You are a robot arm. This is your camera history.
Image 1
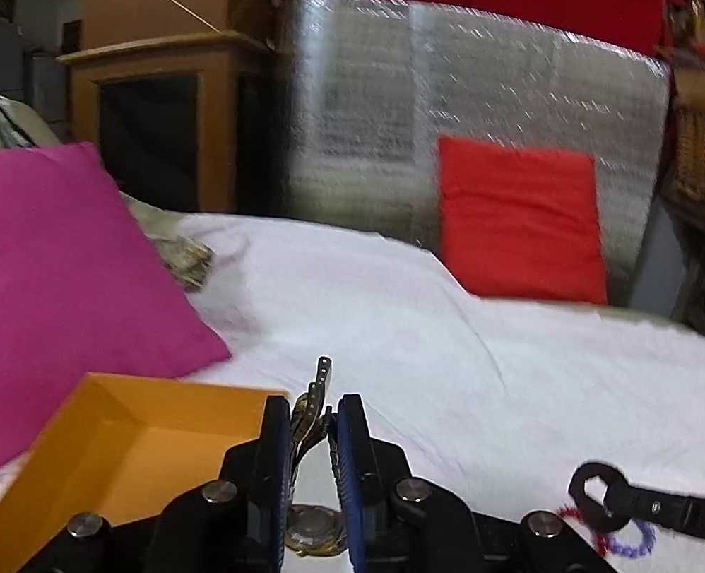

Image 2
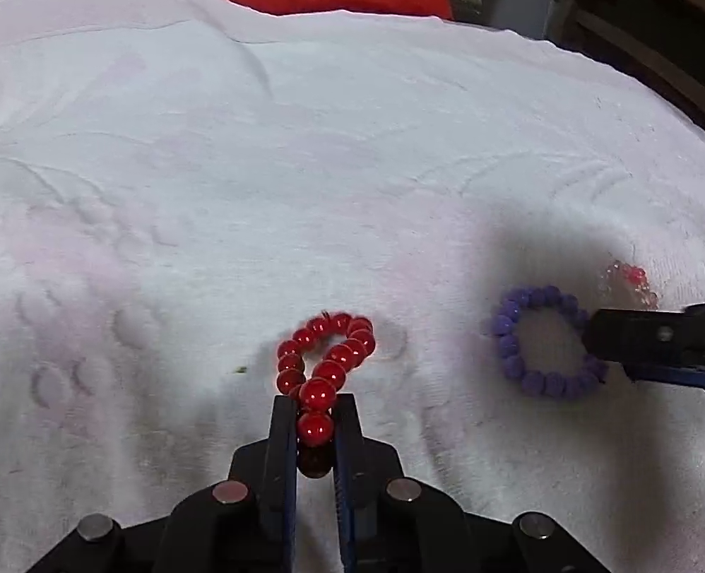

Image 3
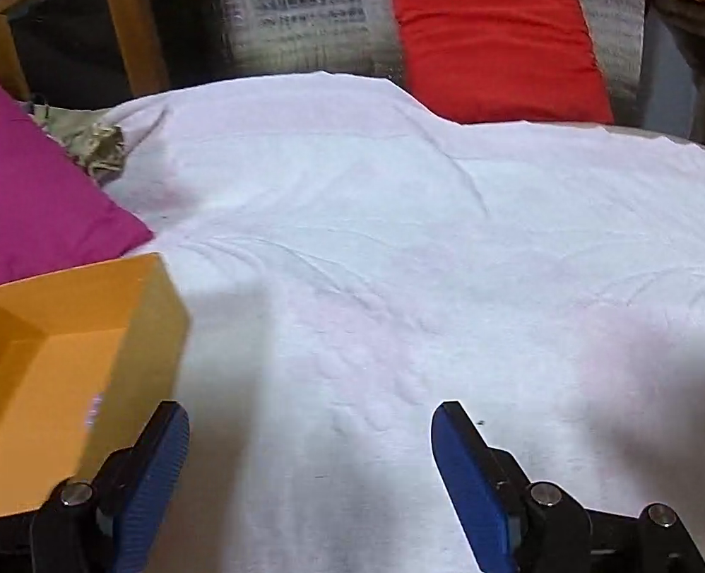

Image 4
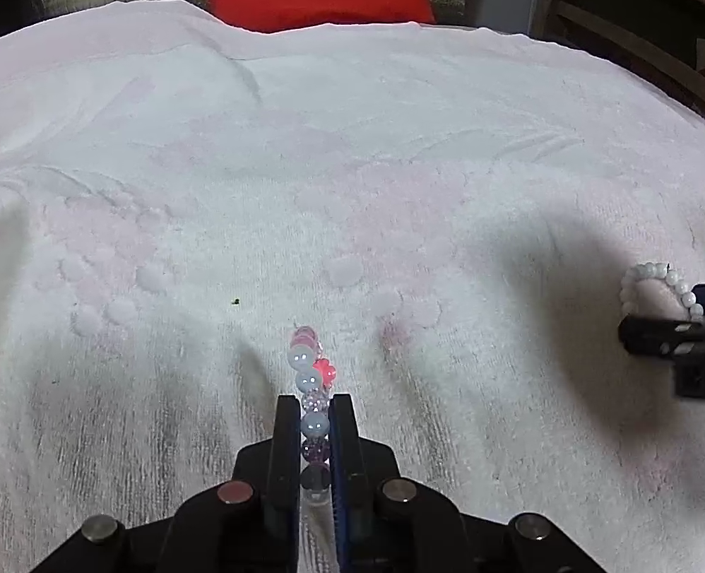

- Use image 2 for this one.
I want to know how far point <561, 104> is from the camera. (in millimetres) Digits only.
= 357
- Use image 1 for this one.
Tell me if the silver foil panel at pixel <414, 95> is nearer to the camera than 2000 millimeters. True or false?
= true
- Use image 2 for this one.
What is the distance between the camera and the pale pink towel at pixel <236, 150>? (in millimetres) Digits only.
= 235
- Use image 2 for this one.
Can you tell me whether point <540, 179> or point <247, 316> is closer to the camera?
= point <247, 316>
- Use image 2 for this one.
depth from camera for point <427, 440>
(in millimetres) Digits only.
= 144
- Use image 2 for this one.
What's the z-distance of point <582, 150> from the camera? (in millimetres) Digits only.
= 294
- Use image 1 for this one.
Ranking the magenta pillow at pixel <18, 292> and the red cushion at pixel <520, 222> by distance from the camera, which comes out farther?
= red cushion
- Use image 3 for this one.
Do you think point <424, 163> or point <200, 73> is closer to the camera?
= point <424, 163>
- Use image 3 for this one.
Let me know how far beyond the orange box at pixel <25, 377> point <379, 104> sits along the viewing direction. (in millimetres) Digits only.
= 251
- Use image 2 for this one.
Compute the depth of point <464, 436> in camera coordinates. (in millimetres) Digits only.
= 146
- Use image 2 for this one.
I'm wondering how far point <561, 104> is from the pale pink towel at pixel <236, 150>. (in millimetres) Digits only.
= 312
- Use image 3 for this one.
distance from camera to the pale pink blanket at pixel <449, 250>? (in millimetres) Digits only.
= 341
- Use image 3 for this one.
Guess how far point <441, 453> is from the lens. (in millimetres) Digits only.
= 107
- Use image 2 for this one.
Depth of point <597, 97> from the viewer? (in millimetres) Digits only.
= 400
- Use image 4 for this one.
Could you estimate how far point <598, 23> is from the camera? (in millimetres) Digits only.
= 781
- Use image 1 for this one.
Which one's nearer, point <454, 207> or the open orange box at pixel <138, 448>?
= open orange box at pixel <138, 448>
